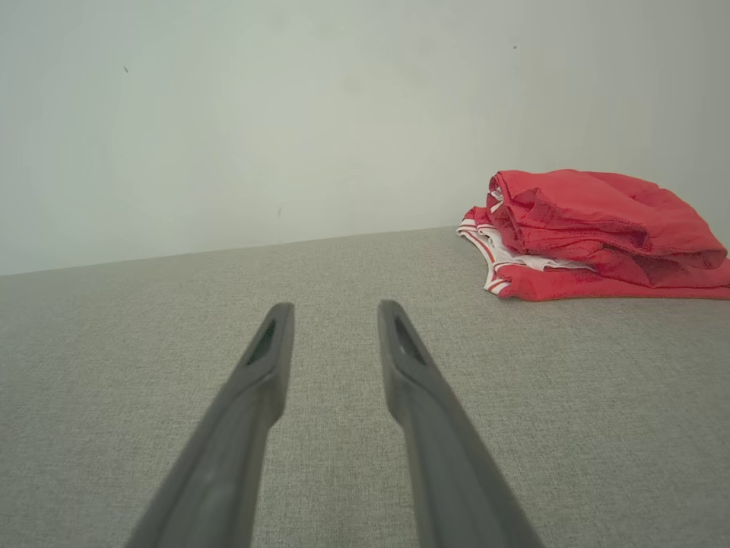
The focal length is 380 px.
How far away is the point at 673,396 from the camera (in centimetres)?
22.1

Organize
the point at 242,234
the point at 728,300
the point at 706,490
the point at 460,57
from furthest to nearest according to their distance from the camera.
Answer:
the point at 242,234
the point at 460,57
the point at 728,300
the point at 706,490

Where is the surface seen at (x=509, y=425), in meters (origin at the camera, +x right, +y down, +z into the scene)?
(0.084, 0.087, 0.211)

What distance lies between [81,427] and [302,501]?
160 millimetres

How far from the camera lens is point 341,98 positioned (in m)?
0.59

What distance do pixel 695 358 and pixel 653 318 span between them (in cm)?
4.4

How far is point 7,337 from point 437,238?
45.4 cm

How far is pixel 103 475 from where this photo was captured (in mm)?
197

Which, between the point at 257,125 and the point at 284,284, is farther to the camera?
the point at 257,125

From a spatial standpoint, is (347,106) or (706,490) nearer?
(706,490)

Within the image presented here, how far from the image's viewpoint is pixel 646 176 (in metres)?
0.64

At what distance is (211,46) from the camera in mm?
556

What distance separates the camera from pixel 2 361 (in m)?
0.29

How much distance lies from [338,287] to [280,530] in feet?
0.71

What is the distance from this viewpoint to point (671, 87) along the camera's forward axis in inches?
22.83

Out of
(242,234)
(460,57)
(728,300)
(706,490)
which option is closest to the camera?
(706,490)

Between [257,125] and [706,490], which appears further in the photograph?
[257,125]

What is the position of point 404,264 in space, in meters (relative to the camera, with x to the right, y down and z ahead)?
(0.042, -0.010, 0.390)

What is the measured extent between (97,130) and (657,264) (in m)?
0.77

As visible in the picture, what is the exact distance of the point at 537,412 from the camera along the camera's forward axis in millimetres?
217

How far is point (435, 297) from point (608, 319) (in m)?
0.13

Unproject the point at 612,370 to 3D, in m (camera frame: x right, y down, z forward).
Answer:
(0.161, 0.062, 0.241)

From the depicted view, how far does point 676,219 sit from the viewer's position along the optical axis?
298 mm
